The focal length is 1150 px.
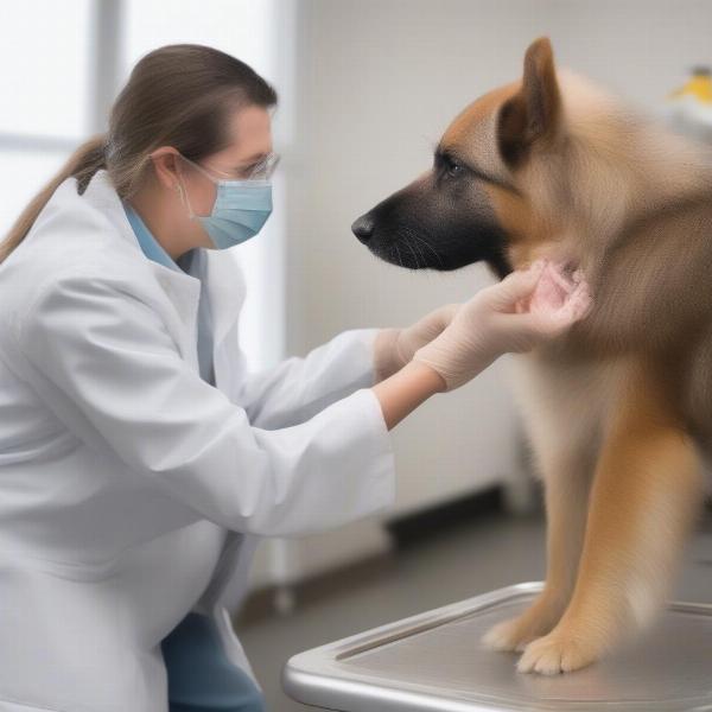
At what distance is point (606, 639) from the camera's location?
114cm

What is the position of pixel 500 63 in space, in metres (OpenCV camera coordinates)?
(0.42, -0.84, 3.33)

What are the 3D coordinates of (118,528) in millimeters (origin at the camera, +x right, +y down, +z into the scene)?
(-257, 186, 1245)

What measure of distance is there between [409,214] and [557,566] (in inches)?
17.2

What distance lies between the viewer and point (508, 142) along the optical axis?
125 cm

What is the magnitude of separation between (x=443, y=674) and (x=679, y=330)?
419mm

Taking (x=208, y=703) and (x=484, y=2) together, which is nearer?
(x=208, y=703)

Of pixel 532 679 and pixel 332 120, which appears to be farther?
pixel 332 120

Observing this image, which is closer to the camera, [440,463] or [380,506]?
[380,506]

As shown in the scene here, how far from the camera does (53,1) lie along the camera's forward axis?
101 inches

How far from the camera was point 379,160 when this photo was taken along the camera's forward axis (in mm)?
3412

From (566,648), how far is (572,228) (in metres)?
0.44

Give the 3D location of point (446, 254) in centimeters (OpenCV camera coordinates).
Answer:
(10, -12, 133)

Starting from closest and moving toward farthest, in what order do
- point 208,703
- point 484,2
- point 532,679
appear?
point 532,679 < point 208,703 < point 484,2

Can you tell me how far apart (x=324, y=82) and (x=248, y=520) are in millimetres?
2455

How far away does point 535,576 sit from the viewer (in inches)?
131

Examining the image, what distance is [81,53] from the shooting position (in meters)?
2.66

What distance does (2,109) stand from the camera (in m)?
2.50

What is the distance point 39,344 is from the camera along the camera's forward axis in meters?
1.15

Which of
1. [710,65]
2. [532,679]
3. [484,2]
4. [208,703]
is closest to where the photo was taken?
[532,679]

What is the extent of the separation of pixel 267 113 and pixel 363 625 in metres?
1.98

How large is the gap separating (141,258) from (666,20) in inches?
82.2

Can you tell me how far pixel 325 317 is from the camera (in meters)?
3.47
